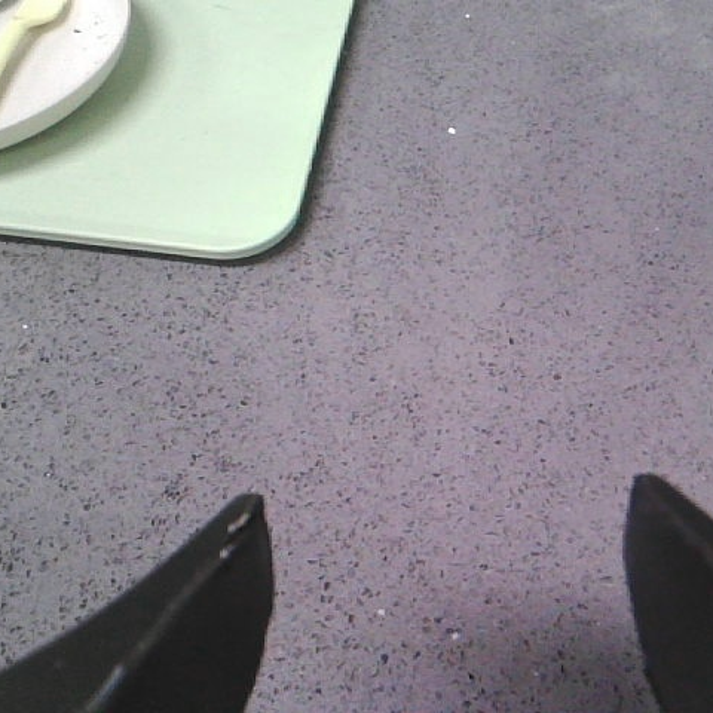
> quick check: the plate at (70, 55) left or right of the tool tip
Left for the plate at (70, 55).
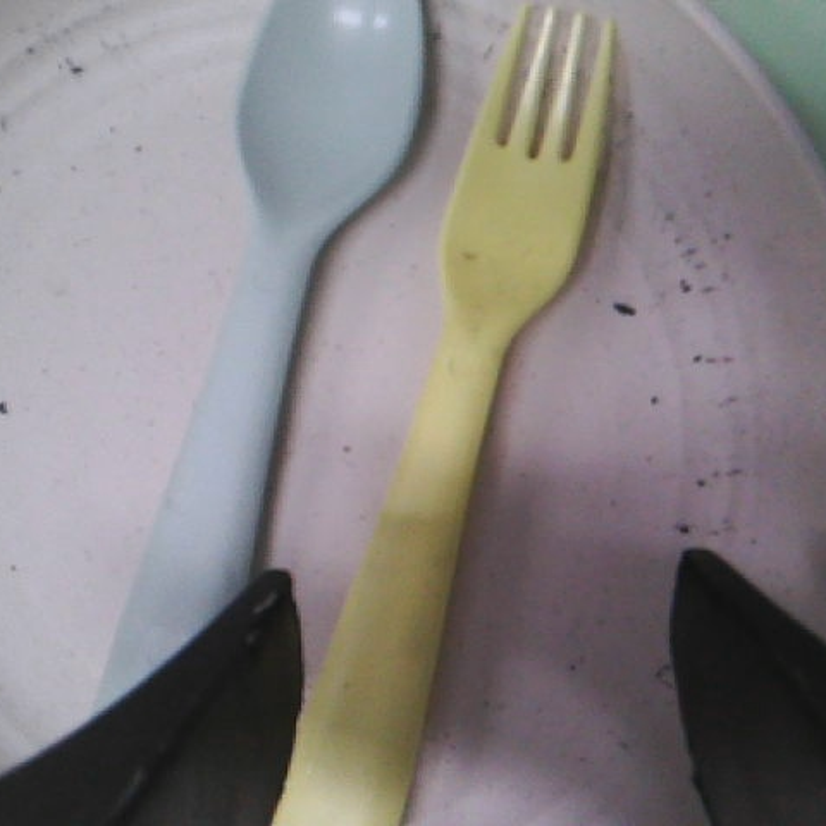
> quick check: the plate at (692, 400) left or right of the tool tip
Right for the plate at (692, 400).
